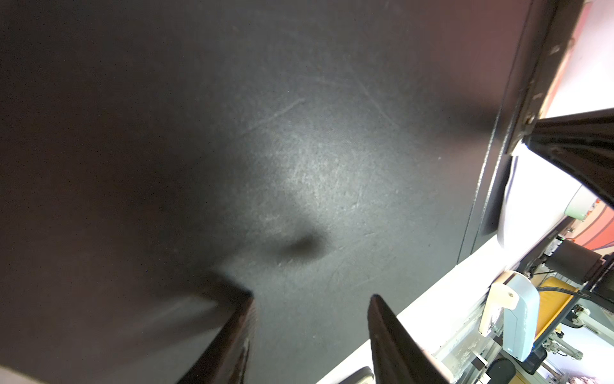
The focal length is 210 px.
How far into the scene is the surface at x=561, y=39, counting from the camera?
I'd say 0.116 m.
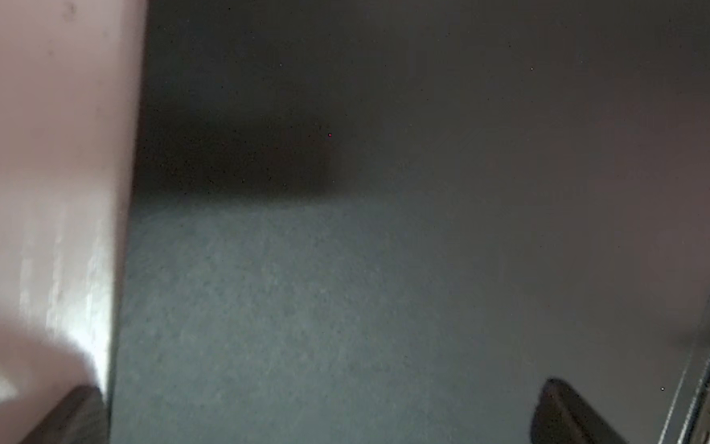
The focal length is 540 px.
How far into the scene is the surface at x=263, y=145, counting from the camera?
I'd say 0.097 m.
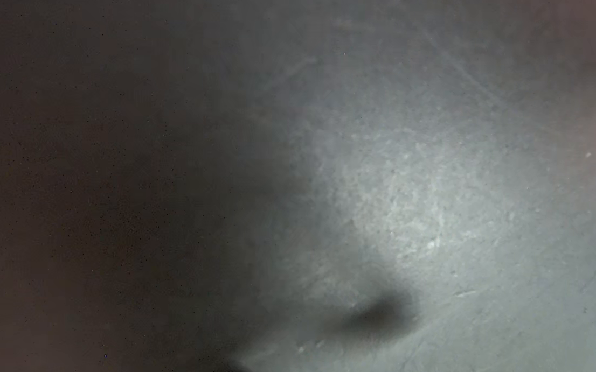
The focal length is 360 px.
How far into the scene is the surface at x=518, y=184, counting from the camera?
I'd say 0.092 m.
